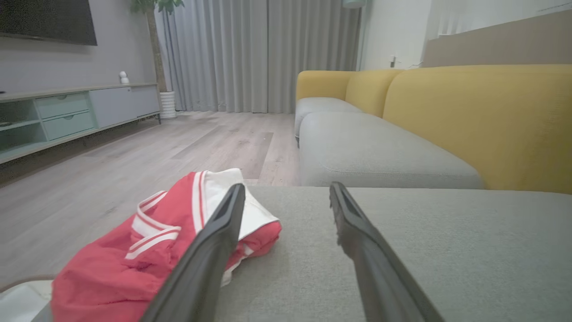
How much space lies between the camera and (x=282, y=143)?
2124mm

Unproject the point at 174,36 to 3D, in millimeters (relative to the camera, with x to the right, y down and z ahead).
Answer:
(-1771, -2134, 3381)

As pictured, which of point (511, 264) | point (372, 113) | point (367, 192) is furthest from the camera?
point (372, 113)

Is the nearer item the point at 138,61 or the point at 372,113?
the point at 372,113

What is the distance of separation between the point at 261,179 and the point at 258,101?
272.5 cm

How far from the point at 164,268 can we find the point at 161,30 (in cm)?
416.6

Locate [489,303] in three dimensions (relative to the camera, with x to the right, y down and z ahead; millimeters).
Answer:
(223, 146, 225)

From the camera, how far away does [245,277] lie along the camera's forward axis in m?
0.26

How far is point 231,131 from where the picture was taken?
2.54 meters

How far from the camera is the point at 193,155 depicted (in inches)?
69.25

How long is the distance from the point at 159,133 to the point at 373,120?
2.21 m

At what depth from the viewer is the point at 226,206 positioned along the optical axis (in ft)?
0.30

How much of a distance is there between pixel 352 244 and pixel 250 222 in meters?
0.20

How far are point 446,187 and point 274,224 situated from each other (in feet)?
2.14

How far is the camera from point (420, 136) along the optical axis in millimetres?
1120

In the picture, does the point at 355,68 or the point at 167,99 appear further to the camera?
the point at 355,68

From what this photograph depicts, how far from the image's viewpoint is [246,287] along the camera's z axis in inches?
9.85

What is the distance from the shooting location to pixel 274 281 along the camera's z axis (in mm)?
257

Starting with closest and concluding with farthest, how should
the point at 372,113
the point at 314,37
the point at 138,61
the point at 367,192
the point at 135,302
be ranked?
the point at 135,302 < the point at 367,192 < the point at 372,113 < the point at 138,61 < the point at 314,37

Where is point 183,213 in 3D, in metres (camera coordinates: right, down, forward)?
(-0.132, 0.055, 0.279)

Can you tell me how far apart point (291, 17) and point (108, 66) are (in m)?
2.56

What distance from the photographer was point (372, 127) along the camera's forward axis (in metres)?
1.13

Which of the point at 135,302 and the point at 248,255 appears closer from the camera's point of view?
the point at 135,302
